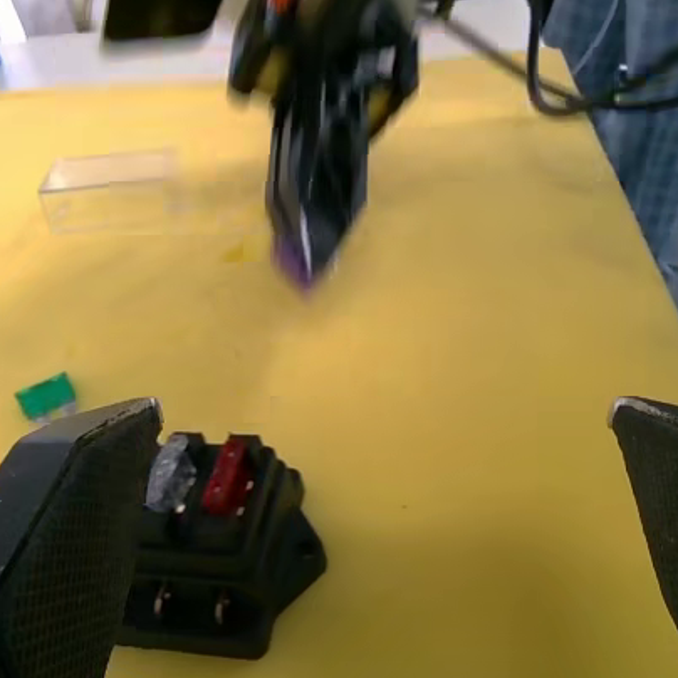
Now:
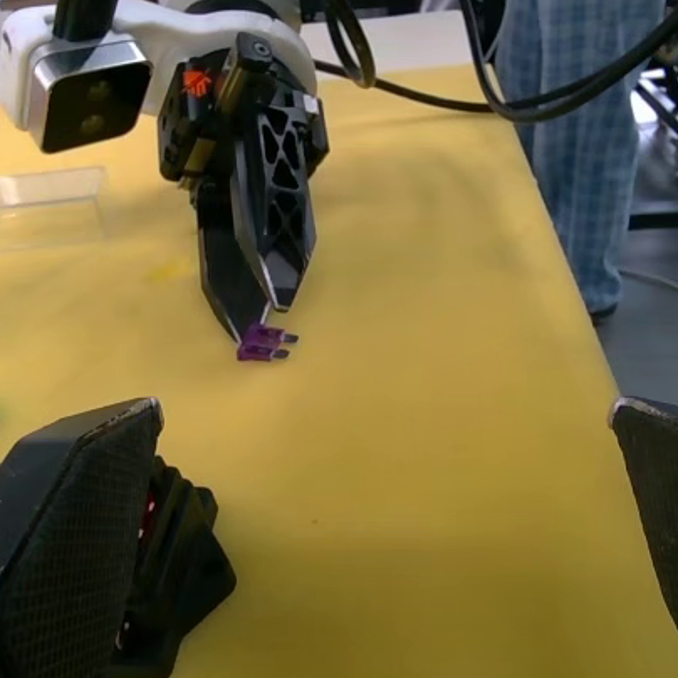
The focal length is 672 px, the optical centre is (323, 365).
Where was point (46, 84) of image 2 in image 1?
moved
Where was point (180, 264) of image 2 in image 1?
[252, 247]
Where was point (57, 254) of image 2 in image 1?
[129, 235]
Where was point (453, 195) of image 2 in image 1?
[527, 182]
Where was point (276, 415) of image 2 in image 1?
[358, 399]
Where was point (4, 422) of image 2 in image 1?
[85, 399]
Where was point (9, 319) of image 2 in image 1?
[85, 298]
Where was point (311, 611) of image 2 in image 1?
[405, 595]
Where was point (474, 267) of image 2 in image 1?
[552, 255]
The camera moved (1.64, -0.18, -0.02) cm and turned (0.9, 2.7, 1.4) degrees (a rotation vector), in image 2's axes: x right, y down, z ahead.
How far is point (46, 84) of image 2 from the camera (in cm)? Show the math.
Same point in image 1: it moved, so can't triangulate
Depth ~ 22.1 cm
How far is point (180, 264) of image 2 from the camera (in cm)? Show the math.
Same point in image 1: (252, 247)
Lens distortion: small
Corrected for the turn = (252, 247) rotated by (-0.9, -2.7, -1.4) degrees = (217, 259)
Parallax in x = 217 - 180 = 37 px
Pixels from centre = 217 - 323 = -106 px
Depth = (focal length * move right - pixels from centre * move ahead) / parallax = (672 * 1.64 - (-106) * (-0.02)) / 37 = (1102.08 - 2.12) / 37 = 1099.96 / 37 = 29.7 cm
